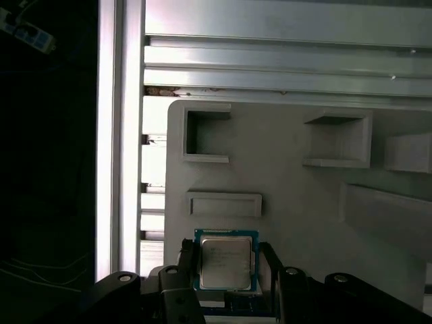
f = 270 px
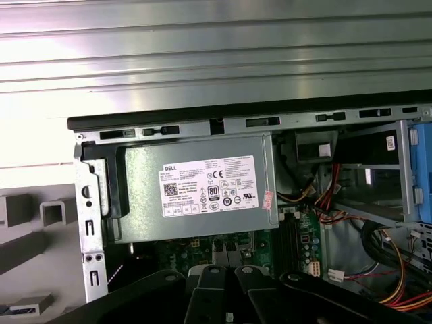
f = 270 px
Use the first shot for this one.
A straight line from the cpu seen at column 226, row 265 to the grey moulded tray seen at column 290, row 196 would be 87 mm long.
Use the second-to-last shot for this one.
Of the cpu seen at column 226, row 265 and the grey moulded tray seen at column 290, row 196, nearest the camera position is the cpu.
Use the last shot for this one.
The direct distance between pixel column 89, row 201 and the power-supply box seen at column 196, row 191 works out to 80 mm.
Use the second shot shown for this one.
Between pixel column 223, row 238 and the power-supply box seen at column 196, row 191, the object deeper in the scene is pixel column 223, row 238.
